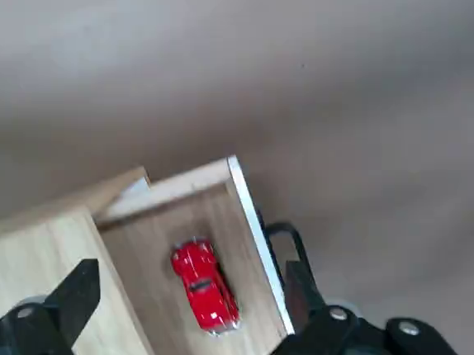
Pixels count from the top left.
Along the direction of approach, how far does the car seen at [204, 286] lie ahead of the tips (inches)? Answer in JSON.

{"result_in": 6.8}

